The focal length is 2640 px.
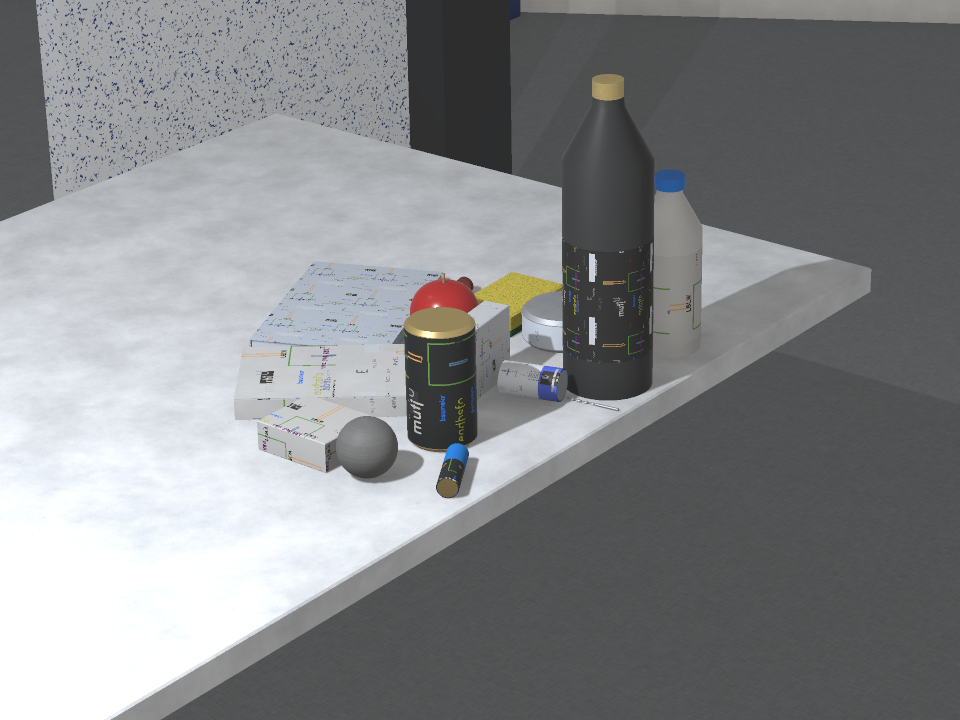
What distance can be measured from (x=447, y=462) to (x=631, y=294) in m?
0.262

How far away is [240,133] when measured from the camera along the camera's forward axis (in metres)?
3.274

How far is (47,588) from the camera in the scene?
7.318 ft

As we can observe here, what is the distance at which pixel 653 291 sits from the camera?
100.10 inches

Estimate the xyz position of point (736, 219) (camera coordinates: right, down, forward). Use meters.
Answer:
(0.459, -0.252, 4.721)

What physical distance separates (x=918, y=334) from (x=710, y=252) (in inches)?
56.41

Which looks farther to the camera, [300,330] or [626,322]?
[300,330]

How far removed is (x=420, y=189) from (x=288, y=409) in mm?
667

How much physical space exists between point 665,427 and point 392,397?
1482 millimetres

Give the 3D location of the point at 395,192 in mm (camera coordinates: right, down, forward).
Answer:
(-99, -195, 3076)

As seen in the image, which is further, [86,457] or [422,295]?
[422,295]

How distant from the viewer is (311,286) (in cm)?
278.9

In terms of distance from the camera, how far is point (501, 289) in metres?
2.742

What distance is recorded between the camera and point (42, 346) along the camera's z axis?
269.1 centimetres

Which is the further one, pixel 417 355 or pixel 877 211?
pixel 877 211

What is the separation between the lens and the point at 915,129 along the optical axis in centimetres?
513.9

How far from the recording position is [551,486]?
378.2cm
